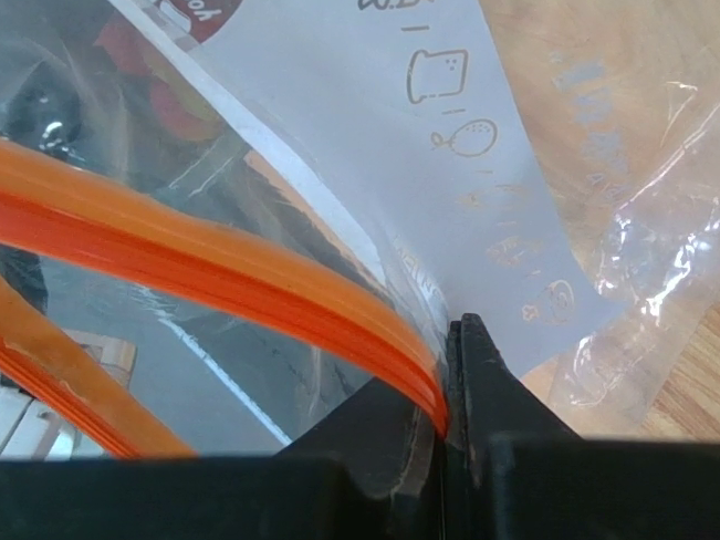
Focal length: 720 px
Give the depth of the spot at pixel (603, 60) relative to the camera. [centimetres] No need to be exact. Its depth is about 25 centimetres.
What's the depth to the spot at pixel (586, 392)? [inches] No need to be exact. Somewhere near 12 inches.
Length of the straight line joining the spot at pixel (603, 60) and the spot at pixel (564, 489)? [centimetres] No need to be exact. Around 25 centimetres, point to point.
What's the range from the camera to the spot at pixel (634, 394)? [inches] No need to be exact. 12 inches or so.
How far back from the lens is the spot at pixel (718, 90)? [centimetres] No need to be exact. About 23 centimetres from the camera.
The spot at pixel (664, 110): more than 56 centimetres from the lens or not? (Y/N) N
